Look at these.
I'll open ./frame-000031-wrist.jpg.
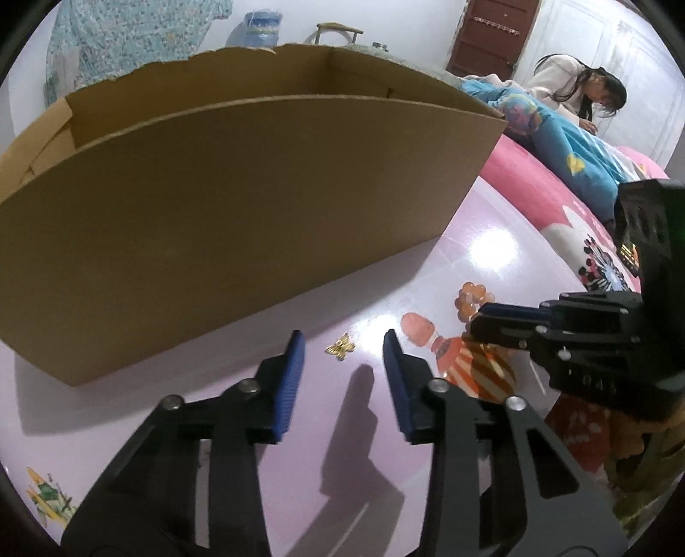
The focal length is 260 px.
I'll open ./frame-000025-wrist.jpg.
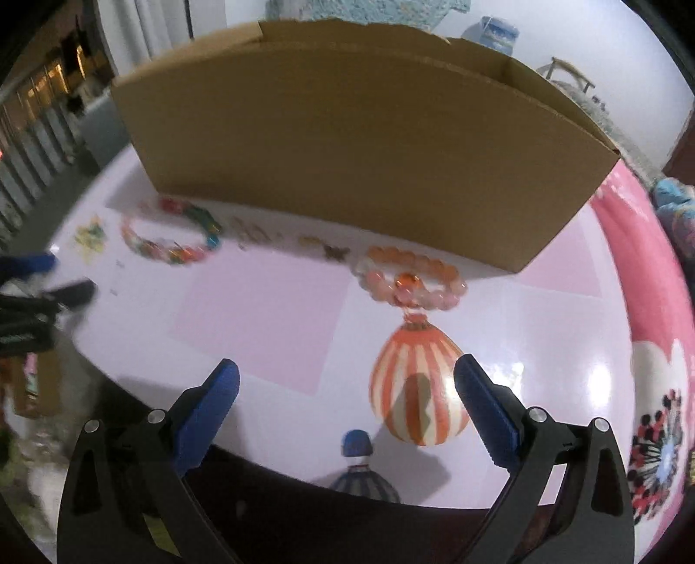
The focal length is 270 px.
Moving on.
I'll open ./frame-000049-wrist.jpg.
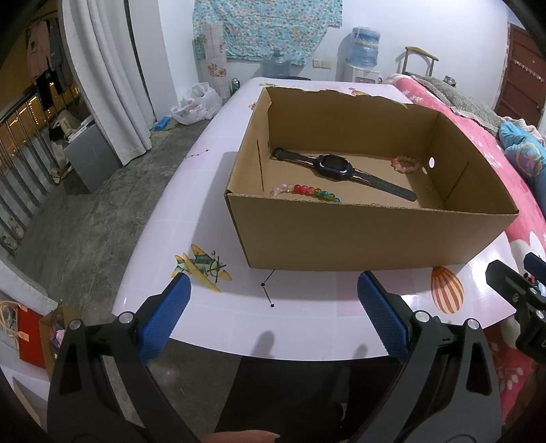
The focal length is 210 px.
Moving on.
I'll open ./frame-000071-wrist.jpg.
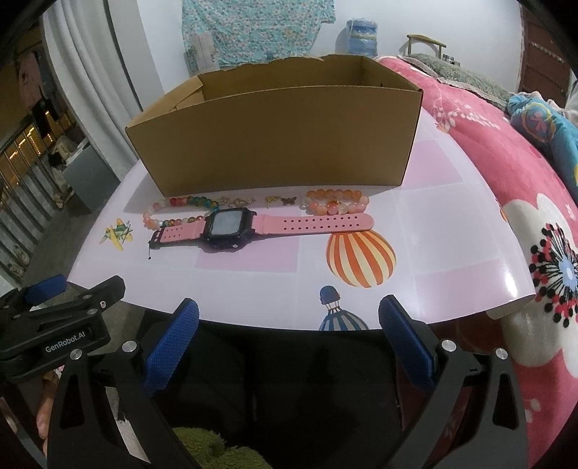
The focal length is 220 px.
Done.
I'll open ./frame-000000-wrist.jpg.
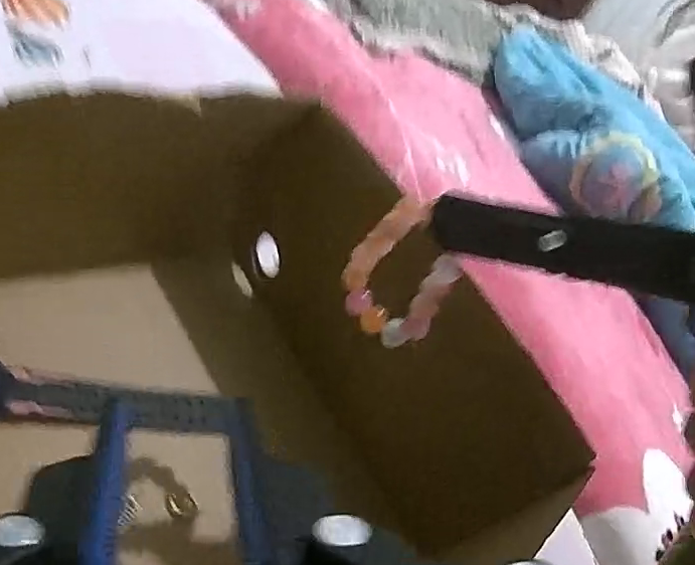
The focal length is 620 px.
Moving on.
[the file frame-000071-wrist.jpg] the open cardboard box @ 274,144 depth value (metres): 0.192
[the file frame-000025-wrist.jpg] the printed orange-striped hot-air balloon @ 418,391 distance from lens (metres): 0.116
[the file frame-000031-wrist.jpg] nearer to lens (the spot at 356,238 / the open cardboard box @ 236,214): open cardboard box @ 236,214
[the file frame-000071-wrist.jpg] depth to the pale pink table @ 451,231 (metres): 0.173
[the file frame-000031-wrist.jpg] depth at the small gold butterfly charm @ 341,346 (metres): 0.136
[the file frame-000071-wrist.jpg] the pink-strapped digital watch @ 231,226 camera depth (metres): 0.196
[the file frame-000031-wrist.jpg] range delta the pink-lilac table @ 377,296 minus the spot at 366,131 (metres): 0.080
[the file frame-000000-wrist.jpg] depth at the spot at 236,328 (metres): 0.321
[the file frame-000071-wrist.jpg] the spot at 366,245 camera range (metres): 0.183
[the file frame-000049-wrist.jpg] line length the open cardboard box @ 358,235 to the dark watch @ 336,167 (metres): 0.159
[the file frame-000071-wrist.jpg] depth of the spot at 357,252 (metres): 0.180
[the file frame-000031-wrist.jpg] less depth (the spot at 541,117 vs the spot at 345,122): spot at 345,122
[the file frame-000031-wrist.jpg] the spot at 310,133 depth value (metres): 0.070
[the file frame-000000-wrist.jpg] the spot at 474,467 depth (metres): 0.263
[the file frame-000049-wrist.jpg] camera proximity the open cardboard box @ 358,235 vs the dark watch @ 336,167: open cardboard box
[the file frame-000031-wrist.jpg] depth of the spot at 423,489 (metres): 0.094
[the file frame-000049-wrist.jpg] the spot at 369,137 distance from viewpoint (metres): 0.297
